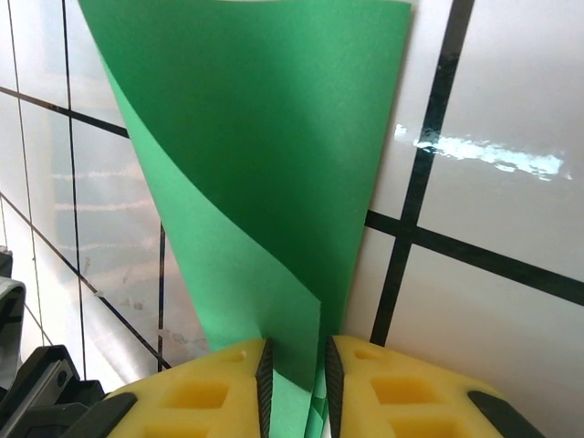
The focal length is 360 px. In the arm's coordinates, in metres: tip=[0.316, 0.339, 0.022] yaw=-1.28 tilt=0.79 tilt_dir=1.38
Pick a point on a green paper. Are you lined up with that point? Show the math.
Green paper: at (254, 104)
Going straight down, the gripper lands at: (301, 354)
Offset right in the image ≈ -0.007 m
Offset up in the image ≈ 0.064 m
Image right, in the arm's axes = (cos(yaw), sin(yaw)) = (cos(-1.28), sin(-1.28)) = (0.287, -0.958)
Image up, in the arm's axes = (-sin(yaw), cos(yaw)) = (0.958, 0.287)
Move = offset right · image right + offset up · image up = -0.007 · (0.287, -0.958) + 0.064 · (0.958, 0.287) = (0.059, 0.025) m
Target = tip + move = (0.316, 0.339) + (0.059, 0.025) = (0.375, 0.364) m
Distance to move = √(0.059² + 0.025²) = 0.064 m
Lined up (within 0.02 m)? 0.064 ≥ 0.02, so no
